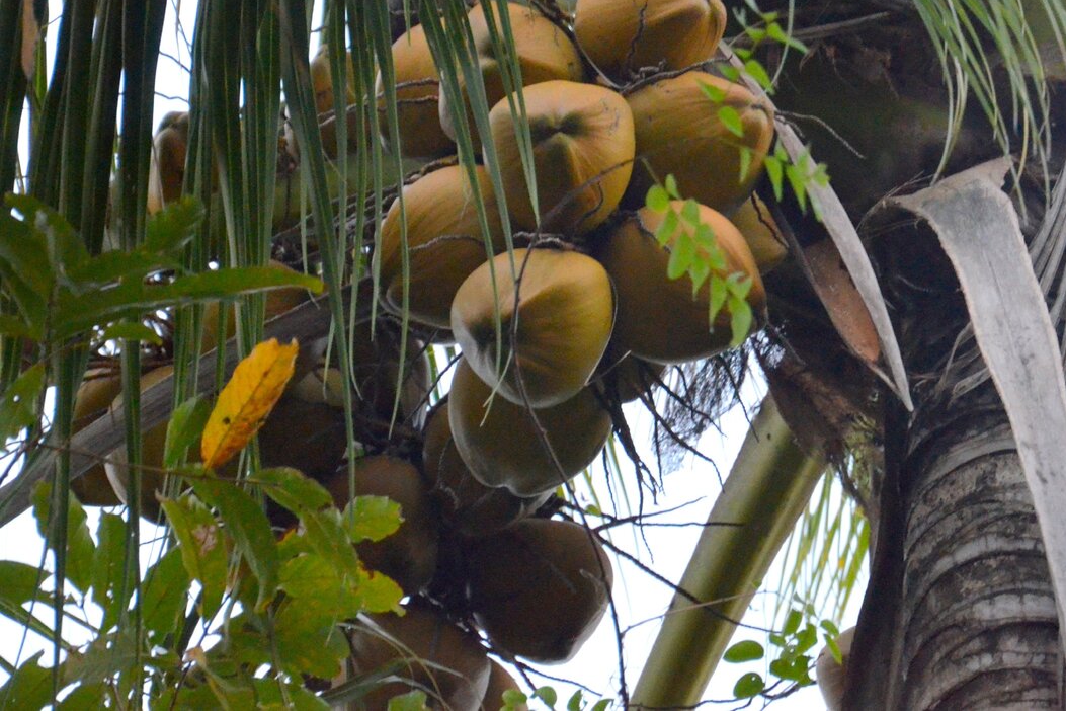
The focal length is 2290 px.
From where this photo was taken, how far away is the yellow fallen leaf at (248, 400)?
Options: 3.79 meters | 2.26 meters | 6.37 meters | 1.34 meters
2.26 meters
From where this photo was taken, how far away is the bunch of coconut at (577, 218)?
Options: 0.55 meters | 2.63 meters | 1.20 meters | 0.25 meters
2.63 meters
From where this photo was taken, how far away is the green coconut at (676, 300)?
Options: 3.86 meters | 2.61 meters
2.61 meters
